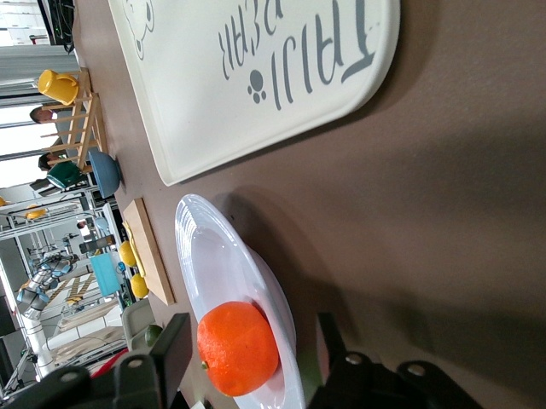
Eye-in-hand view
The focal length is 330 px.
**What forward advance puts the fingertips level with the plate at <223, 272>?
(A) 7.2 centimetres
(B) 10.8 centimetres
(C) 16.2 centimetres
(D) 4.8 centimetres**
(C) 16.2 centimetres

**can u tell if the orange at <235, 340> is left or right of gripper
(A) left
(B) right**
(A) left

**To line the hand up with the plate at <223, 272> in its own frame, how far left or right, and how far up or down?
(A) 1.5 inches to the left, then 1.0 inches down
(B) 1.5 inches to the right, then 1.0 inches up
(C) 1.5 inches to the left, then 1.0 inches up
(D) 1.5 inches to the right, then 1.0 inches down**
(A) 1.5 inches to the left, then 1.0 inches down

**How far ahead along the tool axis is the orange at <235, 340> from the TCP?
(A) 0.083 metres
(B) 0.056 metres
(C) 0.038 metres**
(A) 0.083 metres

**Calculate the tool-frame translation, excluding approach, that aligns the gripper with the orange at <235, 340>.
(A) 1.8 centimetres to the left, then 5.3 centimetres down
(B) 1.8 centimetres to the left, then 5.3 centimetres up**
(A) 1.8 centimetres to the left, then 5.3 centimetres down

